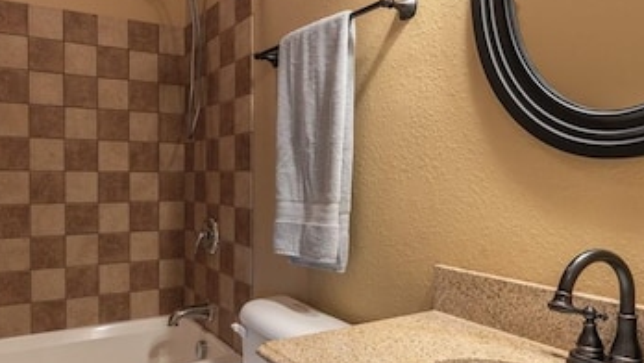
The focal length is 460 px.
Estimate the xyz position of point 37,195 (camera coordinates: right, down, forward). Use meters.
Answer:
(-1.22, 0.06, 1.82)

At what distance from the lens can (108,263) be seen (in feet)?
6.49

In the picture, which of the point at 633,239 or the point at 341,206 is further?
the point at 341,206

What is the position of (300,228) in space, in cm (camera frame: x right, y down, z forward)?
(-7, 13, 121)

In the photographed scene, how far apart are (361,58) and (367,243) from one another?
0.48m

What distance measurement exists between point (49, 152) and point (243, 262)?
0.98 meters

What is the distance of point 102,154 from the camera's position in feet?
6.45

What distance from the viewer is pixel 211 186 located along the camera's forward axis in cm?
197

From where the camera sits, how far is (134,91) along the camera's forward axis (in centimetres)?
205

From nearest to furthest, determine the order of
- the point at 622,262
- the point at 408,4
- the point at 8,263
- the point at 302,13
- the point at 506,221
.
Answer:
the point at 622,262
the point at 506,221
the point at 408,4
the point at 302,13
the point at 8,263

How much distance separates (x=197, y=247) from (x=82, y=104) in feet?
2.68

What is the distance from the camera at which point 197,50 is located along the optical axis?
6.66 ft

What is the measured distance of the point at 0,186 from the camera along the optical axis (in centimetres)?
174

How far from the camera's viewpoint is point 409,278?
111cm

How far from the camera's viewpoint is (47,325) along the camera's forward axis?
1829 millimetres

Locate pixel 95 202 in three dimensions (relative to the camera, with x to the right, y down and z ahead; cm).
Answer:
(-103, 10, 195)

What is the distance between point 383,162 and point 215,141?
1.00 meters

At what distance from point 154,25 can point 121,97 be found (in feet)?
1.28

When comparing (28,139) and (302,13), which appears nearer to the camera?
(302,13)

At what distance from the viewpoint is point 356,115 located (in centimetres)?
125

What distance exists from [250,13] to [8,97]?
1064mm

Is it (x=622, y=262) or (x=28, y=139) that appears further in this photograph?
(x=28, y=139)

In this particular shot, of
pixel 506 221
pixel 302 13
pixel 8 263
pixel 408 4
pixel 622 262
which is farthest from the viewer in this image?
pixel 8 263
